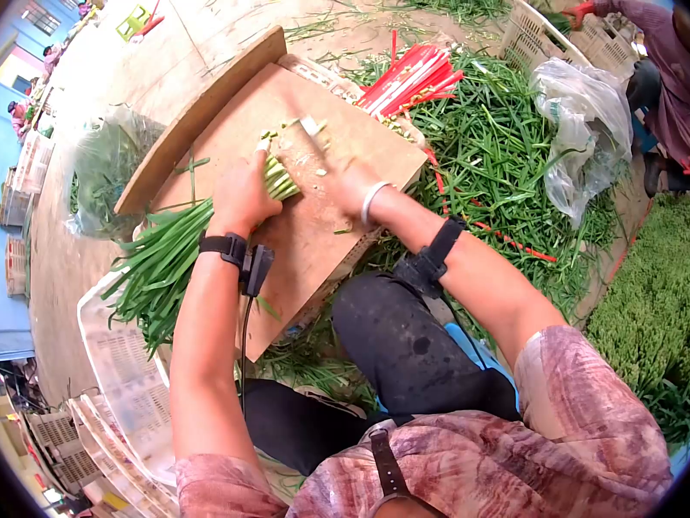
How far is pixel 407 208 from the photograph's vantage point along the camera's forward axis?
0.27 metres

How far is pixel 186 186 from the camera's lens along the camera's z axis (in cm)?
43.4

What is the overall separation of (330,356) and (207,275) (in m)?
0.57

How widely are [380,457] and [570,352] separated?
0.20 metres

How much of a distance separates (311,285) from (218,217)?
171 millimetres

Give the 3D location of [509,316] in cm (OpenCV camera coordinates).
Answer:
(16.1, 5.8, 21.9)

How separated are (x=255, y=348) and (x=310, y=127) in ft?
1.26

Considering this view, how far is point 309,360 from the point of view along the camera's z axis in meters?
0.75

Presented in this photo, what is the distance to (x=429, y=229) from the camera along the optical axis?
262 millimetres

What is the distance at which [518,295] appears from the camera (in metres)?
0.21

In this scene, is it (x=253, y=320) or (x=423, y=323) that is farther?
(x=253, y=320)

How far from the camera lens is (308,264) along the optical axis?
15.64 inches

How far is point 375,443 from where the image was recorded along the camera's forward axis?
23.6 centimetres

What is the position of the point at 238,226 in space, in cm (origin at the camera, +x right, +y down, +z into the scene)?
(-12.4, -3.6, 29.0)

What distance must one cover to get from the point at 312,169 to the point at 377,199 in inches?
6.66

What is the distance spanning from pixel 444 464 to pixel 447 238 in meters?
0.22

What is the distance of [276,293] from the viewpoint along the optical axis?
0.40m

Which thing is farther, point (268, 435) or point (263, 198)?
point (268, 435)

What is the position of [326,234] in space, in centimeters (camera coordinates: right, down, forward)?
(-2.8, -3.7, 39.7)

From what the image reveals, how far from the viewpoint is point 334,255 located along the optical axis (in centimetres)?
39.5
